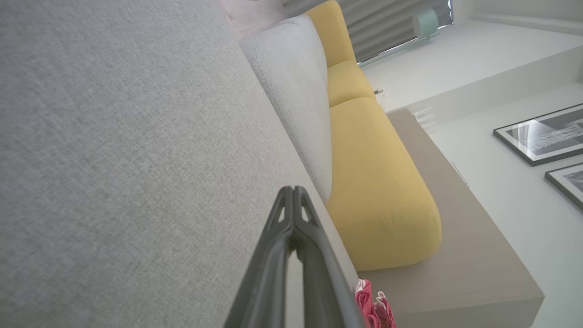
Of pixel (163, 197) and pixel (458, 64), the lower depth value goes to pixel (163, 197).
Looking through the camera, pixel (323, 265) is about 64 mm away.
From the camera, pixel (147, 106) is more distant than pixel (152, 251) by 21 mm.
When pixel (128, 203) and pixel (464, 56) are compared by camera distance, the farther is pixel (464, 56).
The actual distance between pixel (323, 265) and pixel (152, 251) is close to 122 mm.
